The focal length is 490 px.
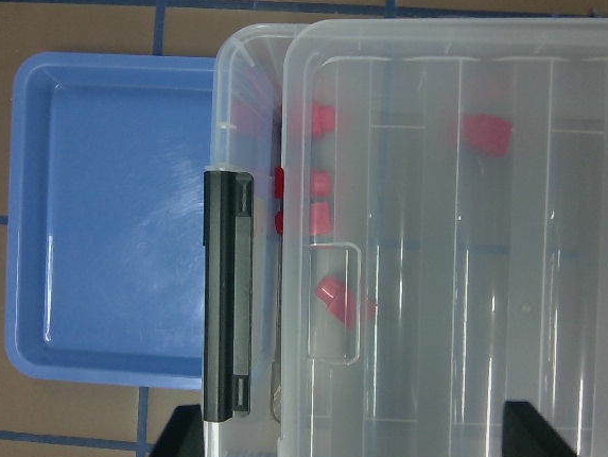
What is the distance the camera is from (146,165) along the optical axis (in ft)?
1.705

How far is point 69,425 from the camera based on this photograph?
20.97 inches

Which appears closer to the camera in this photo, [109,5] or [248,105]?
[248,105]

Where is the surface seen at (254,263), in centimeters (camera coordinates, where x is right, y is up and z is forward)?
(-3.7, -2.6, 36.8)

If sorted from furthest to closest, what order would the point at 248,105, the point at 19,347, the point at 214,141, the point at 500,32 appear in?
the point at 19,347, the point at 248,105, the point at 214,141, the point at 500,32

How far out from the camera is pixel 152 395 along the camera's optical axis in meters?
0.525

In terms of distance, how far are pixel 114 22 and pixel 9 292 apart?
29.9 centimetres

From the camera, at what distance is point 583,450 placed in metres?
0.302

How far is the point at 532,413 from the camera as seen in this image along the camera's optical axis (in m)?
0.132

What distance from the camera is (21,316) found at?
0.508m

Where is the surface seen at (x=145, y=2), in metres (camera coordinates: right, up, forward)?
(-0.165, 0.235, 0.518)

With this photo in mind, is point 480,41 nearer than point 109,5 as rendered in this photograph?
Yes

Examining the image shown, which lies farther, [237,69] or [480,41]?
[237,69]

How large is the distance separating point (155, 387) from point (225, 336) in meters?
0.206

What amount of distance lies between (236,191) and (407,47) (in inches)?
5.97

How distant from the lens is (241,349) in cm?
34.7

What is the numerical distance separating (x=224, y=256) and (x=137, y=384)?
24.3 centimetres

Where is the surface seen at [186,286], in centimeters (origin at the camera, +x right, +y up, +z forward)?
(-12.4, -6.1, 51.9)

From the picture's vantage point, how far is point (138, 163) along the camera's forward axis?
0.520 metres

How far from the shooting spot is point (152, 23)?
1.699 ft

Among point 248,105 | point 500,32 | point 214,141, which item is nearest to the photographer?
point 500,32

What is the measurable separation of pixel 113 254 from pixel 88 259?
0.027 m

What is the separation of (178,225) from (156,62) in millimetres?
163
